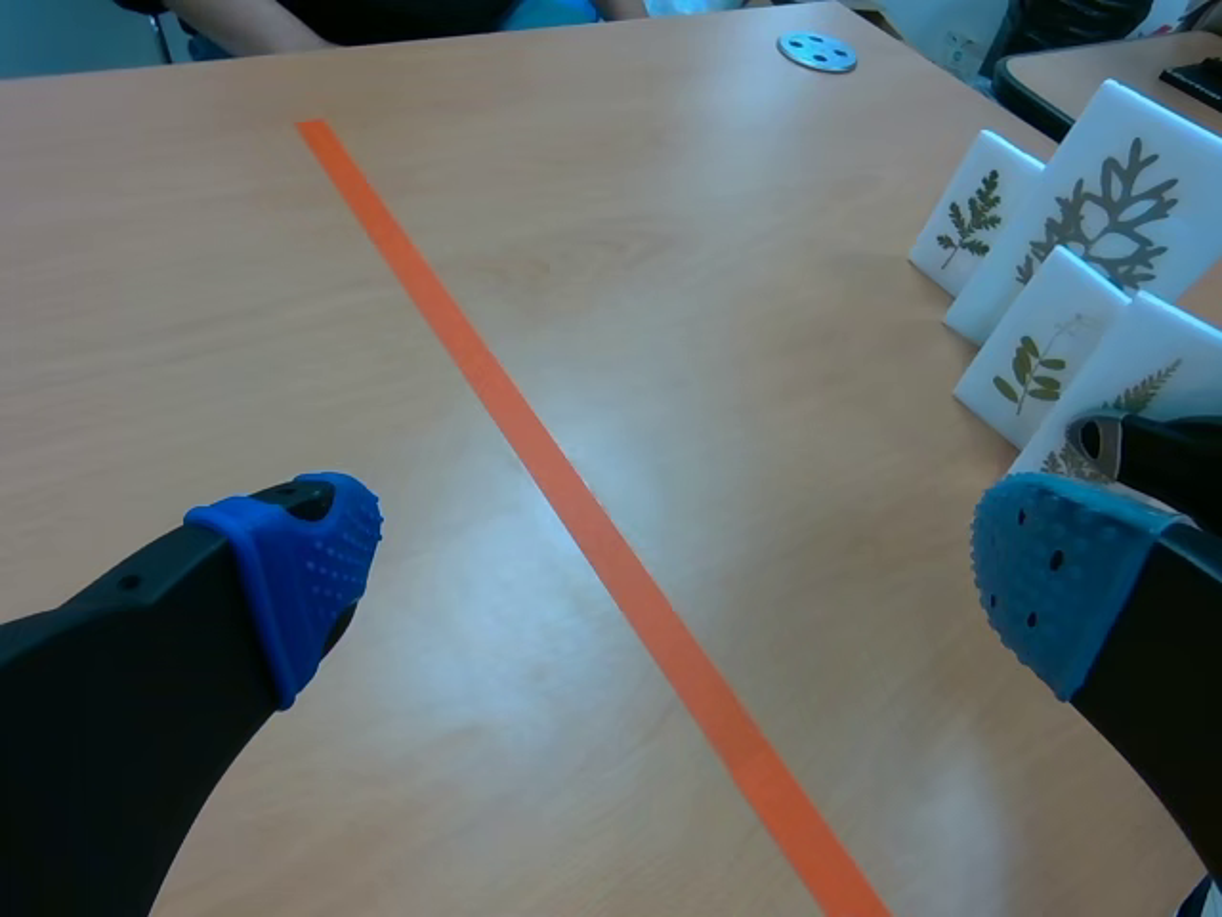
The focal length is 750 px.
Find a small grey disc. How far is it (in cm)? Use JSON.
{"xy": [821, 52], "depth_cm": 67.0}
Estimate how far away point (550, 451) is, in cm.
35.0
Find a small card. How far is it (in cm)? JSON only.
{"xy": [1028, 362], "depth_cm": 38.7}
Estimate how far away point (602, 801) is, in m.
0.261
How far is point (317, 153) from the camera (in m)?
0.460
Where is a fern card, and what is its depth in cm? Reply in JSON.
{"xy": [1127, 195], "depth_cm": 36.5}
